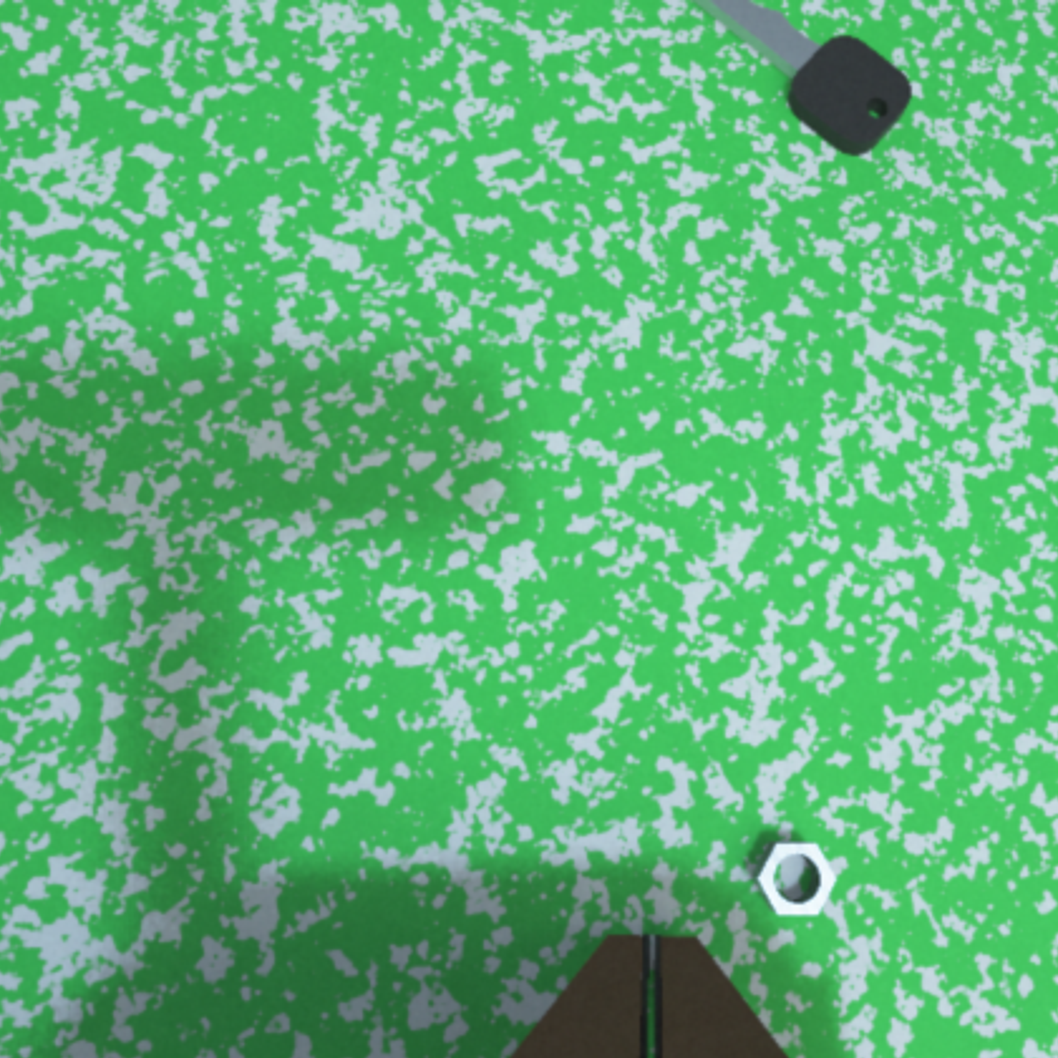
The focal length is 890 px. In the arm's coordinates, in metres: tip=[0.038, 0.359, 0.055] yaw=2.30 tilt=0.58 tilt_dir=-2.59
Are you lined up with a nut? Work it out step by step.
Nut: pixel (814, 890)
Going straight down, the gripper lands at: (650, 942)
Offset right in the image: about 0.024 m
Offset up in the image: about 0.007 m
Image right, in the arm's axes = (cos(yaw), sin(yaw)) = (cos(2.30), sin(2.30)) = (-0.666, 0.746)
Image up, in the arm's axes = (-sin(yaw), cos(yaw)) = (-0.746, -0.666)
Move = offset right * image right + offset up * image up = 0.024 * (-0.666, 0.746) + 0.007 * (-0.746, -0.666) = (-0.021, 0.013) m
Goal = tip + move = (0.038, 0.359) + (-0.021, 0.013) = (0.017, 0.372) m
Length of the move = sqrt((-0.021)^2 + 0.013^2) = 0.025 m
Lined up (within 0.02 m)? 0.025 >= 0.02, so no
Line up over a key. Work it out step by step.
Key: pixel (824, 76)
Going straight down, the gripper lands at: (650, 942)
Offset right in the image: about 0.028 m
Offset up in the image: about 0.144 m
Image right, in the arm's axes = (cos(yaw), sin(yaw)) = (cos(2.30), sin(2.30)) = (-0.666, 0.746)
Image up, in the arm's axes = (-sin(yaw), cos(yaw)) = (-0.746, -0.666)
Move = offset right * image right + offset up * image up = 0.028 * (-0.666, 0.746) + 0.144 * (-0.746, -0.666) = (-0.126, -0.075) m
Goal = tip + move = (0.038, 0.359) + (-0.126, -0.075) = (-0.088, 0.284) m
Length of the move = sqrt((-0.126)^2 + (-0.075)^2) = 0.147 m
Already lined up (within 0.02 m)? 0.147 >= 0.02, so no
